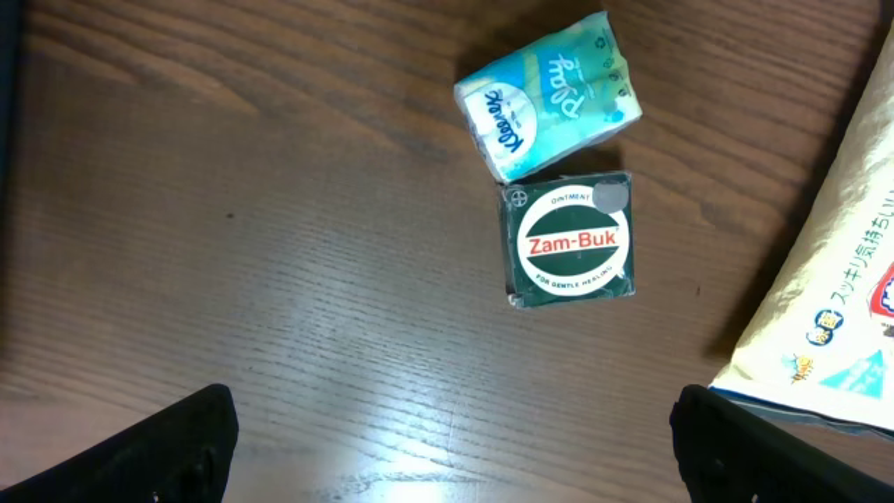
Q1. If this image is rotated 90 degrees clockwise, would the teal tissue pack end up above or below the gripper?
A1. below

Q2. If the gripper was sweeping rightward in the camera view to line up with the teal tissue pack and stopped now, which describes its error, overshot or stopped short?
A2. stopped short

